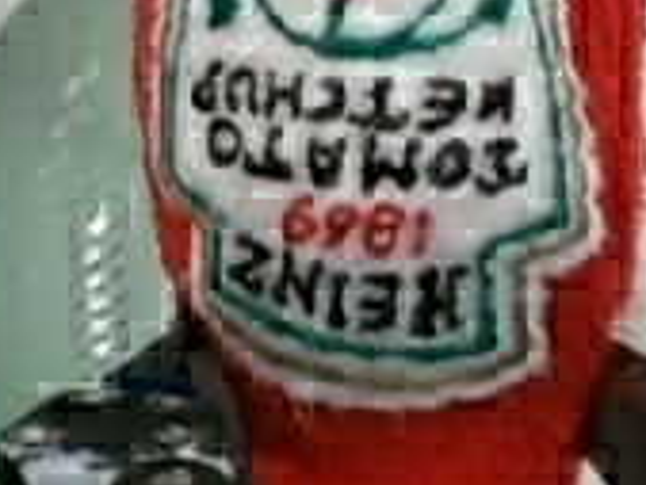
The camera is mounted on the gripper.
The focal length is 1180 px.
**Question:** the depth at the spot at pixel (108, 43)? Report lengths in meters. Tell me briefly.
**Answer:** From the viewpoint of this photo, the spot at pixel (108, 43) is 0.349 m away.

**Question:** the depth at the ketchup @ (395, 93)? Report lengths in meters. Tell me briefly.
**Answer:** From the viewpoint of this photo, the ketchup @ (395, 93) is 0.130 m away.

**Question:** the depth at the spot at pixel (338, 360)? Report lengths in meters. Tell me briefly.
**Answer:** From the viewpoint of this photo, the spot at pixel (338, 360) is 0.142 m away.

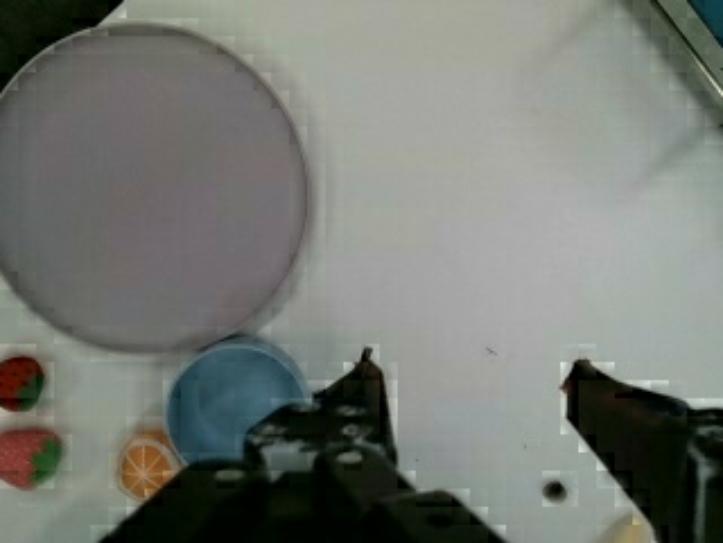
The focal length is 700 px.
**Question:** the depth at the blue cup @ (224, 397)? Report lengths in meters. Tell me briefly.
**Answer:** From the viewpoint of this photo, the blue cup @ (224, 397) is 0.527 m away.

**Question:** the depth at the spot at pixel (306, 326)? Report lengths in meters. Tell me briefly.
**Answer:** From the viewpoint of this photo, the spot at pixel (306, 326) is 0.540 m away.

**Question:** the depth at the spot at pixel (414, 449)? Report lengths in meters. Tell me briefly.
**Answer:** From the viewpoint of this photo, the spot at pixel (414, 449) is 0.540 m away.

